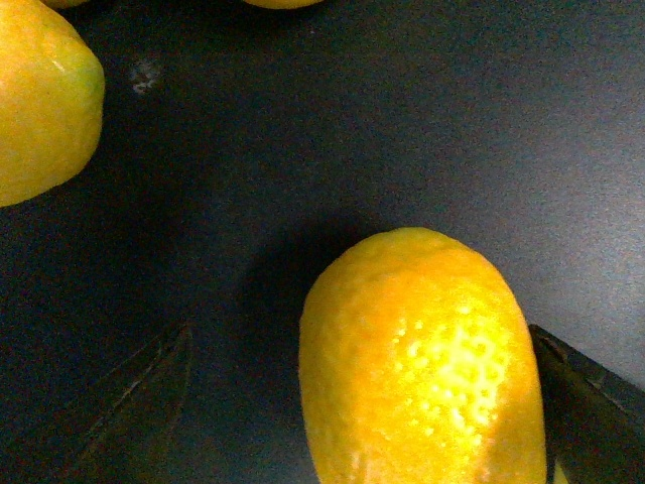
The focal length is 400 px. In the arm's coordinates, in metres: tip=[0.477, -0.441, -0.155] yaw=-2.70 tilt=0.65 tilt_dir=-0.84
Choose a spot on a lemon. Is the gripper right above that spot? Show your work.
Lemon: at (419, 383)
Going straight down, the gripper lands at: (354, 336)
Error right in the picture ~ 0.015 m
Error up in the picture ~ -0.005 m
Picture right, in the arm's axes = (cos(yaw), sin(yaw)) = (cos(-2.70), sin(-2.70)) = (-0.904, -0.427)
Picture up, in the arm's axes = (-sin(yaw), cos(yaw)) = (0.427, -0.904)
Move = error right * picture right + error up * picture up = 0.015 * (-0.904, -0.427) + (-0.005) * (0.427, -0.904) = (-0.016, -0.002) m
Target = tip + move = (0.477, -0.441) + (-0.016, -0.002) = (0.461, -0.443) m
Distance to move = sqrt((-0.016)**2 + (-0.002)**2) = 0.016 m
Lined up (within 0.02 m)? 0.016 < 0.02, so yes
